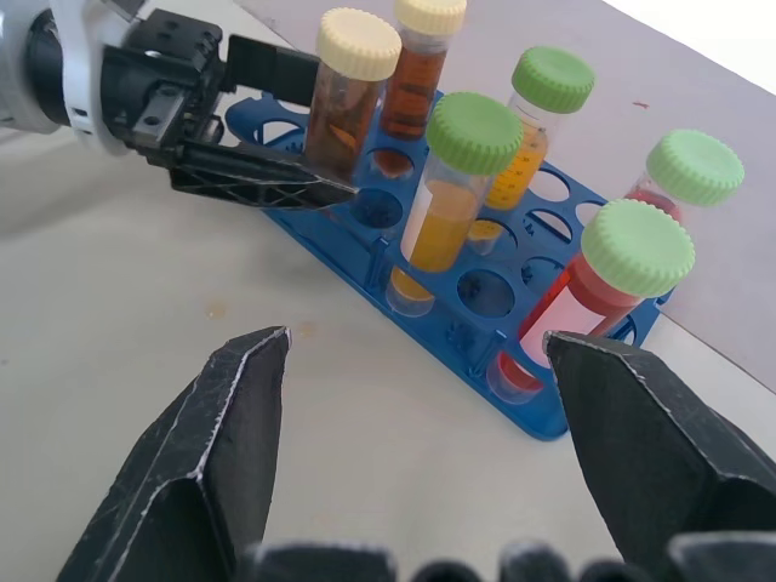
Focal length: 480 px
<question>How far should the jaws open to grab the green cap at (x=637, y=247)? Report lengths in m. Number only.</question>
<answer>0.034</answer>
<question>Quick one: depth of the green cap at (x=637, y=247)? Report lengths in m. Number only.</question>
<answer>0.158</answer>
